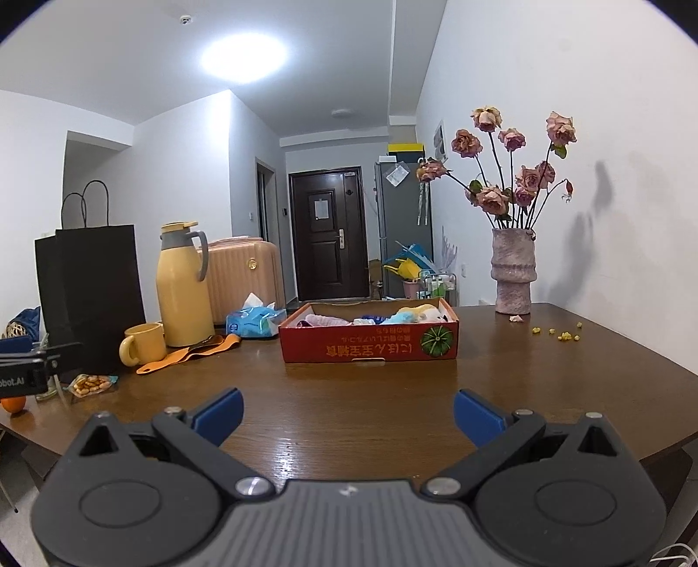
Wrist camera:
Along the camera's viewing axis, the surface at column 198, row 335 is 0.8 m out.
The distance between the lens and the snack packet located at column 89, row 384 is 0.5 m.
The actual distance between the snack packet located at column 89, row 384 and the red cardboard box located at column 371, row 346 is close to 0.6 m.
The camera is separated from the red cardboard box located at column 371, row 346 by 0.6 m.
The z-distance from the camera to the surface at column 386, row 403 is 0.4 m.
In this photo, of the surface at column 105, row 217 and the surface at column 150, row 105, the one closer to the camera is the surface at column 150, row 105.
